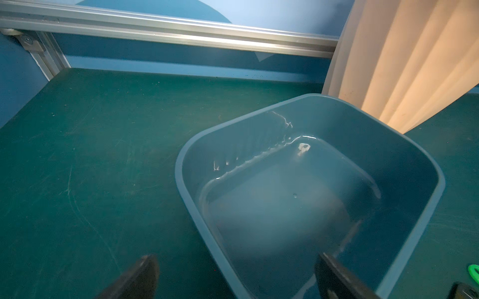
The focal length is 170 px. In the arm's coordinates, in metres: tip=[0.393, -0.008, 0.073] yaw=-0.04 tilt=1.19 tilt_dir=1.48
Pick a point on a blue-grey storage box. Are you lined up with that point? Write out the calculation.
Blue-grey storage box: pixel (301, 180)
Where the gripper would land, going straight down: (229, 272)
Offset right in the image ≈ 0.087 m
Offset up in the image ≈ 0.092 m
Image right, in the arm's axes = (cos(yaw), sin(yaw)) = (cos(-0.04), sin(-0.04)) = (0.999, -0.040)
Image up, in the arm's axes = (-sin(yaw), cos(yaw)) = (0.040, 0.999)
Move = offset right × image right + offset up × image up = 0.087 × (0.999, -0.040) + 0.092 × (0.040, 0.999) = (0.091, 0.088) m
Goal = tip + move = (0.393, -0.008) + (0.091, 0.088) = (0.484, 0.080) m
Distance to move = √(0.091² + 0.088²) = 0.127 m
Lined up (within 0.02 m)? 0.127 ≥ 0.02, so no
